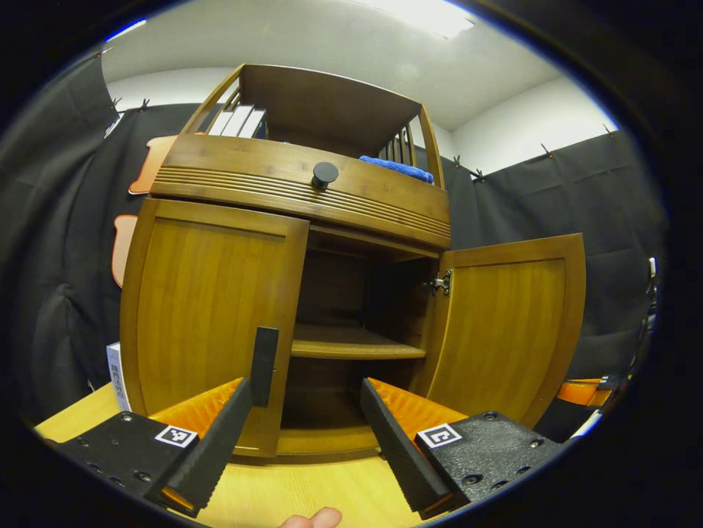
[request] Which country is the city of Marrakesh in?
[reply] Marrakesh is in Morocco.
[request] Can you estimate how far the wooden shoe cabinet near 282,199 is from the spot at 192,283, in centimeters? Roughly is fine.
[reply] 19 cm
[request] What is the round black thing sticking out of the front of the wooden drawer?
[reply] It's a knob for pulling the drawer open.
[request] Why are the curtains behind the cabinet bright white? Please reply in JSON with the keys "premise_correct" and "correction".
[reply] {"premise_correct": false, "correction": "The curtains are black or very dark, not bright white."}
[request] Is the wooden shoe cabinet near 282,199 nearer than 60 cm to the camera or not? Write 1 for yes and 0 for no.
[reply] 1
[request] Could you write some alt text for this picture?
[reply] A fisheye view of a two-jawed gripper facing a brown wooden cabinet, with dark curtains hanging around it.
